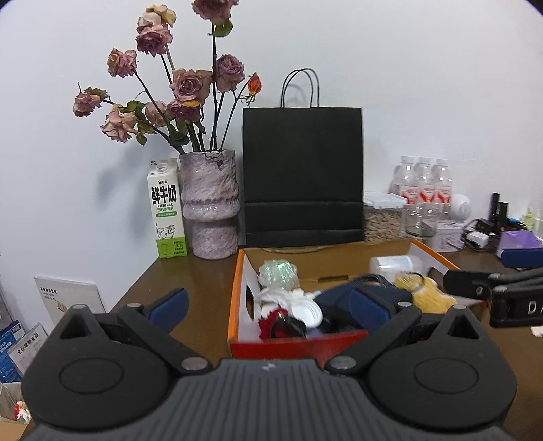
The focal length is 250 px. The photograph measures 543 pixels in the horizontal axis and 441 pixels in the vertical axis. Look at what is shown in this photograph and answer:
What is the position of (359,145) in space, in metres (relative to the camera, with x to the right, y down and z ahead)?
(0.188, -0.170, 0.486)

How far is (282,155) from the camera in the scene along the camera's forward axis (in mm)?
510

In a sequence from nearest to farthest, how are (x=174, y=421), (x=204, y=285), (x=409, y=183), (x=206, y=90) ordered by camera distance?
(x=174, y=421)
(x=206, y=90)
(x=204, y=285)
(x=409, y=183)

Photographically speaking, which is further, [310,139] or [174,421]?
[310,139]

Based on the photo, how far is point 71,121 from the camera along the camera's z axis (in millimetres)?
579

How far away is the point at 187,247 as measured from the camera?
1.993 feet

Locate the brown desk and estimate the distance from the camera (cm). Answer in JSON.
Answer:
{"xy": [190, 281], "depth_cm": 47.5}

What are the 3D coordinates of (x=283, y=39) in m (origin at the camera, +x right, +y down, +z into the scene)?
(0.038, -0.482, 0.520)

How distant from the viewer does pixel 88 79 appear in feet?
1.77

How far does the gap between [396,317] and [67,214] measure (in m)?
0.95

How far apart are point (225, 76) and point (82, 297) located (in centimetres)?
91.0

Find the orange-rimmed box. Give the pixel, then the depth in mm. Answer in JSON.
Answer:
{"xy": [234, 299], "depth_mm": 286}

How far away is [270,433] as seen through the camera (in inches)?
1.45

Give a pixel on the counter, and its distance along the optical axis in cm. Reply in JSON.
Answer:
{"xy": [203, 271], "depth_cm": 51.8}

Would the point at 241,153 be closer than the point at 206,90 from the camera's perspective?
No

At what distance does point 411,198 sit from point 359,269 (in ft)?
0.88

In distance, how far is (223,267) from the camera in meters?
0.53

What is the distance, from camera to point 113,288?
742 millimetres

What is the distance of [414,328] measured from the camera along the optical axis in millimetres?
78

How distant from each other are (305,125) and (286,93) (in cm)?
14.6
